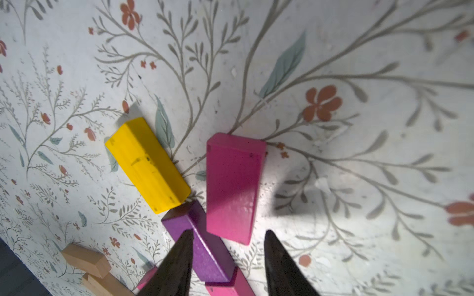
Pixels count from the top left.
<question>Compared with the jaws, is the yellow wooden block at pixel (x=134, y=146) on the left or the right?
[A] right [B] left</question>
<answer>[B]</answer>
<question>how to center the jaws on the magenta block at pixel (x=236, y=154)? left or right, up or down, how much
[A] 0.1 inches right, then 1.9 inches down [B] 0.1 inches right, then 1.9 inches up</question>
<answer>[B]</answer>
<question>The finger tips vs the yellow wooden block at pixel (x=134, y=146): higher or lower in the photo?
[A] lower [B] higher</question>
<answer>[A]</answer>
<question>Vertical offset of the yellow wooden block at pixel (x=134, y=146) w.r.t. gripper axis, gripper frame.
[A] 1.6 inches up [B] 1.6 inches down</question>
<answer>[A]</answer>
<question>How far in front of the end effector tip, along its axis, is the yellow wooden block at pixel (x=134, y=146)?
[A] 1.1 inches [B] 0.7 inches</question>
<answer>[A]</answer>
